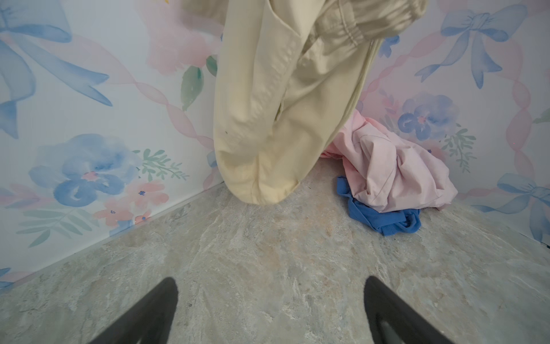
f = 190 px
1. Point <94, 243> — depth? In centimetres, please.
Roughly 43.2 centimetres from the viewpoint.
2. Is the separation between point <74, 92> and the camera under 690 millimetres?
yes
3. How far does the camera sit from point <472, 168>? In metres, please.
Depth: 0.556 metres.
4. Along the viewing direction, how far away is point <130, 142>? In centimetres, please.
Point <130, 142> sits about 39.0 centimetres away.
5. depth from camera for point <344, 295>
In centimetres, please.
Roughly 36.1 centimetres from the viewpoint.
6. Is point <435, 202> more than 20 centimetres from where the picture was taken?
yes
